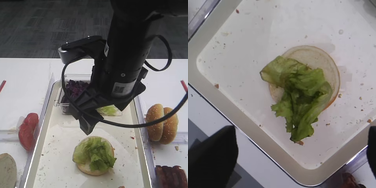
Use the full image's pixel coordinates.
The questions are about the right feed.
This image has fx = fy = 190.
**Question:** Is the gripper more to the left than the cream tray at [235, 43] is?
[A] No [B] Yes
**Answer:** [A]

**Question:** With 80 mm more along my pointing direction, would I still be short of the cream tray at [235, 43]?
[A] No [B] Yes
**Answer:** [B]

